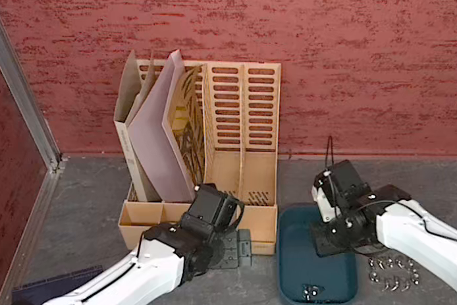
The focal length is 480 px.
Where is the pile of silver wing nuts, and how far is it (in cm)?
(309, 292), 97.8 cm
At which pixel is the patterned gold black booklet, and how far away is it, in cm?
(188, 124), 102.2 cm
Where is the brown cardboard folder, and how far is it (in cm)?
(133, 84), 98.5 cm
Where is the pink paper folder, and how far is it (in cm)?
(165, 167), 102.4 cm
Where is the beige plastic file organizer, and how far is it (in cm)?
(224, 119), 117.4 cm
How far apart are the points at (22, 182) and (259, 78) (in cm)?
61.7
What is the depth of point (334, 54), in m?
1.029
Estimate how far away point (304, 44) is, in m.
1.017
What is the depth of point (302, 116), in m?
1.175
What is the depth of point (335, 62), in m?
1.051
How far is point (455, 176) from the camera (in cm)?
120.9
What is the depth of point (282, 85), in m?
1.086
